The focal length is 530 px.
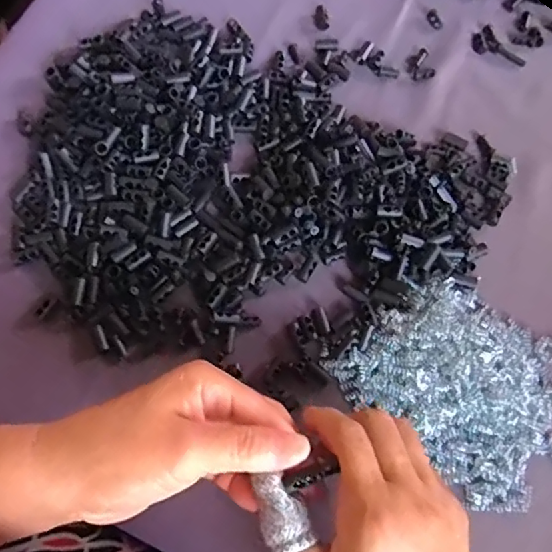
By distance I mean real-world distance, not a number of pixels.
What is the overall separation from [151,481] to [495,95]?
376mm

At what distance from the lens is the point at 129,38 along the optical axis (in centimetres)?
41.2

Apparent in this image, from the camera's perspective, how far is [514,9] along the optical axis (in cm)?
44.3

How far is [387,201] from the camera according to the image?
14.35 inches

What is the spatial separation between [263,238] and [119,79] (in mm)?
157

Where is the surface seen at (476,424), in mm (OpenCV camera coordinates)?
(125, 93, 332)

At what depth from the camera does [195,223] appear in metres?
0.375

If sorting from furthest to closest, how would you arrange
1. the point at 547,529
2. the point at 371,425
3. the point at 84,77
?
the point at 84,77, the point at 547,529, the point at 371,425

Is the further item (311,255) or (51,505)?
(311,255)

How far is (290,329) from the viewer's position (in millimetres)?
354

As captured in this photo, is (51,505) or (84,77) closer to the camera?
(51,505)

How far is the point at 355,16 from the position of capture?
436mm

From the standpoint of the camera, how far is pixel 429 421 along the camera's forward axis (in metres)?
0.332

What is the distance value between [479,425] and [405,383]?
5.2cm

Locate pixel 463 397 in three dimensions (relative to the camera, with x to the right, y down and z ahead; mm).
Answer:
(118, 76, 332)

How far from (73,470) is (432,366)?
0.216m

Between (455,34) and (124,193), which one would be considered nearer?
(124,193)

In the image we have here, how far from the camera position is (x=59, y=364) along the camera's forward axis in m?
0.355

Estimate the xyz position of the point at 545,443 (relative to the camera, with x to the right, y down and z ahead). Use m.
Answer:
(0.171, 0.106, 0.336)

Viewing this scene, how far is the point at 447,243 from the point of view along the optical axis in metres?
0.367

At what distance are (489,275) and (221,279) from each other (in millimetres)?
187

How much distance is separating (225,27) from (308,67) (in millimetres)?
76

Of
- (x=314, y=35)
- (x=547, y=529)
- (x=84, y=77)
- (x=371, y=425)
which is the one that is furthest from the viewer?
(x=314, y=35)
